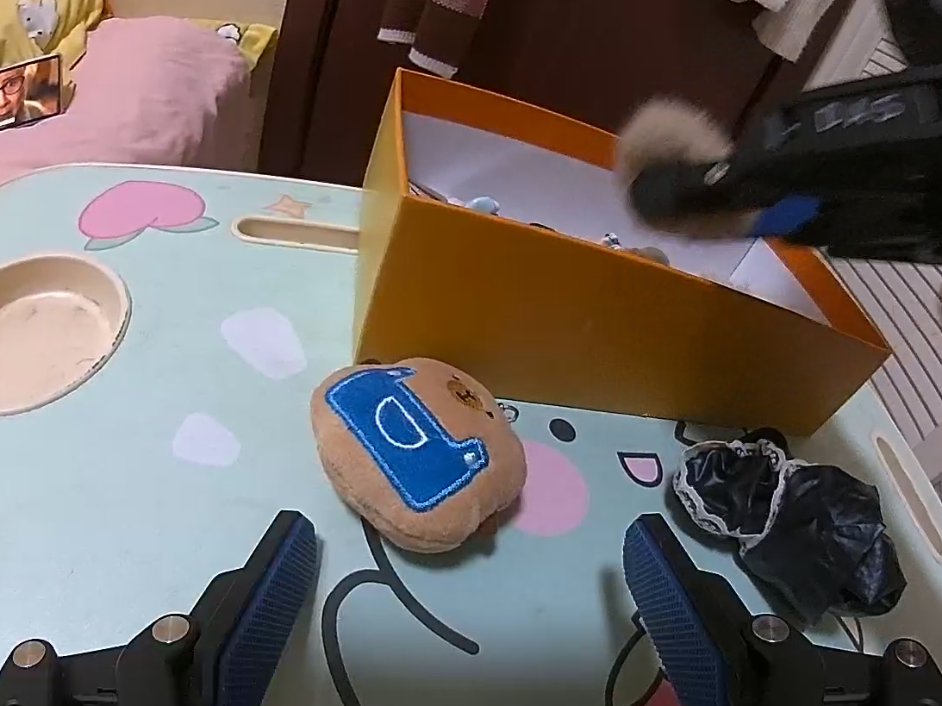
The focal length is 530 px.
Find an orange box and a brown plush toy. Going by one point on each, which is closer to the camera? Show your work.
Orange box: pixel (544, 315), depth ≈ 15.4 cm
Brown plush toy: pixel (419, 447), depth ≈ 12.6 cm
Depths: 12.6 < 15.4
Closer to the camera: brown plush toy
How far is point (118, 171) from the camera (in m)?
0.203
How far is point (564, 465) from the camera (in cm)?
17.0
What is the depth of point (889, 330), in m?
0.526
